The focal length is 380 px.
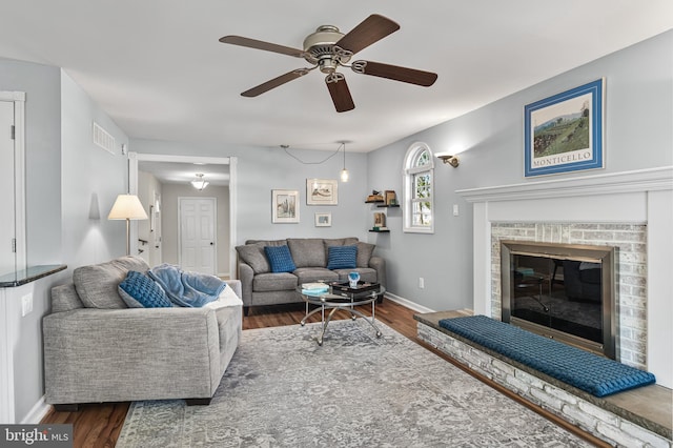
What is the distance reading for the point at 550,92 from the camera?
10.3 ft

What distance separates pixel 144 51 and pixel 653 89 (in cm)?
336

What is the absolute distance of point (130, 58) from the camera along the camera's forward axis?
8.79 ft

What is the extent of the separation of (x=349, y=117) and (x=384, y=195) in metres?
1.79

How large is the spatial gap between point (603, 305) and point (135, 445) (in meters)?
3.12

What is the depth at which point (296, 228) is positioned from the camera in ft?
20.0

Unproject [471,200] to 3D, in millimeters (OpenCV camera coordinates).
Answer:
(1360, -238, 3799)

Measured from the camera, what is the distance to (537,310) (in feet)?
10.7

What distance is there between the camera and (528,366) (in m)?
2.50

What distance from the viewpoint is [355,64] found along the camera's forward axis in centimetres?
214

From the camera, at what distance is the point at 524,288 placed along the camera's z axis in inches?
133

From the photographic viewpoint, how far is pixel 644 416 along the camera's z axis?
188cm

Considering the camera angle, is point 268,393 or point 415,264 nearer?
point 268,393

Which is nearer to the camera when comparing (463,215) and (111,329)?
(111,329)

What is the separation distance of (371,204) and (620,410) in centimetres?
466

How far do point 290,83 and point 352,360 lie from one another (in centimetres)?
241

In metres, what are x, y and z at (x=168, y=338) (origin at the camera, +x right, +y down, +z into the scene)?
(-1.07, 0.73, 2.42)

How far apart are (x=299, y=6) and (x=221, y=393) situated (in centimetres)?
251

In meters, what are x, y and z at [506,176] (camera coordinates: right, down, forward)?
(1.61, -0.45, 3.58)

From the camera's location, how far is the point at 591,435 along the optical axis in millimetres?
2119

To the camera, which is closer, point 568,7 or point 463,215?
point 568,7

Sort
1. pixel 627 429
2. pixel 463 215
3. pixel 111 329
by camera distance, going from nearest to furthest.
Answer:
pixel 627 429
pixel 111 329
pixel 463 215

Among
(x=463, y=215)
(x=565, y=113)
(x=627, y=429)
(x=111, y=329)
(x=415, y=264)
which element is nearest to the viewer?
(x=627, y=429)
